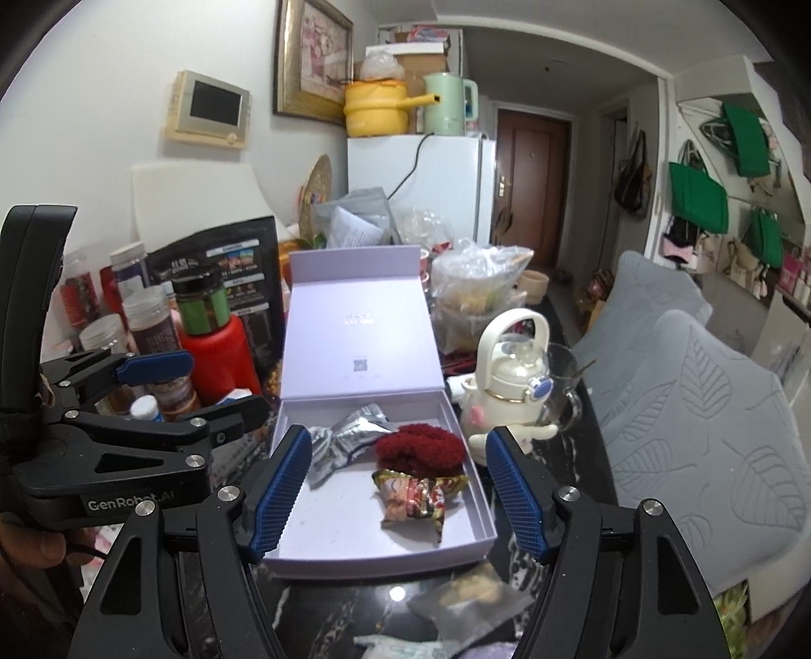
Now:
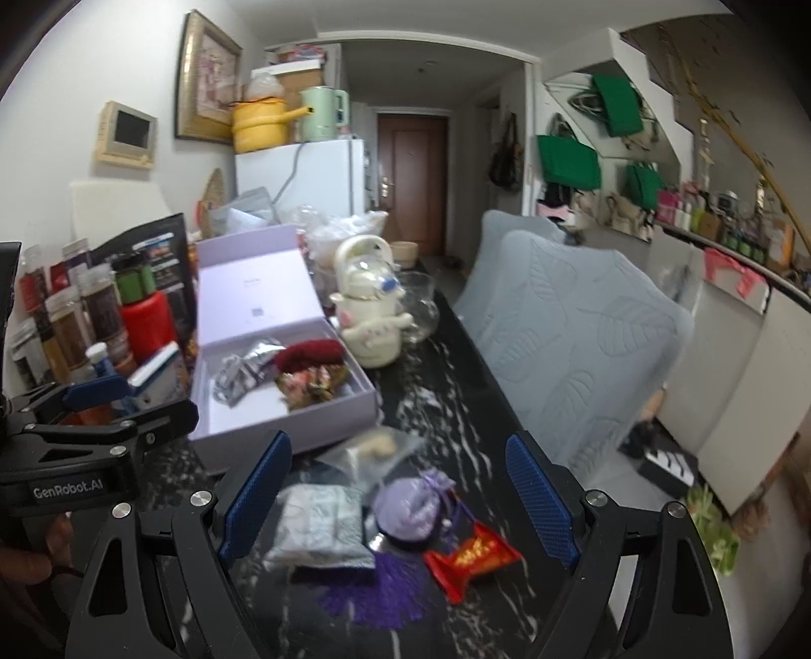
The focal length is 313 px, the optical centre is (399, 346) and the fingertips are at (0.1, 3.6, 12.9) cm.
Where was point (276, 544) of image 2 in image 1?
out of view
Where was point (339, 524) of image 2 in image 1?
out of view
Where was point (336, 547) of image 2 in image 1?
out of view
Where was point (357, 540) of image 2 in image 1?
out of view
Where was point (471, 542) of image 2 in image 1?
out of view
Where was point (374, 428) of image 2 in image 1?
[480, 564]
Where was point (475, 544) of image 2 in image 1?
out of view
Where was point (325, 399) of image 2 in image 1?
[434, 529]
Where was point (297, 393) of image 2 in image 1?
[400, 511]
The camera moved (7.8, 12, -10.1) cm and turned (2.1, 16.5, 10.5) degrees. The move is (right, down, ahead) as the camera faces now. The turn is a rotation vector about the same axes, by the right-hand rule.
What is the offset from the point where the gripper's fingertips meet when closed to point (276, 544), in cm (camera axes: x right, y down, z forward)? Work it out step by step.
Match in image 1: out of view, so can't triangulate
Estimated depth ≈ 20.1 cm
Right of the camera ≈ -9.9 cm
Down from the camera ≈ 16.0 cm
From the fingertips = (right, down, depth) - fingertips = (-9.9, 16.0, 20.1) - (0.1, 3.6, 12.9) = (-10.0, 12.4, 7.2) cm
Would closing now pinch that exact spot? no
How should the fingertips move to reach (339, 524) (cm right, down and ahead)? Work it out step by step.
Match in image 1: out of view, so can't triangulate
Estimated depth ≈ 21.9 cm
Right of the camera ≈ -4.8 cm
Down from the camera ≈ 14.3 cm
From the fingertips = (right, down, depth) - fingertips = (-4.8, 14.3, 21.9) - (0.1, 3.6, 12.9) = (-4.9, 10.7, 9.0) cm
Would closing now pinch that exact spot? no
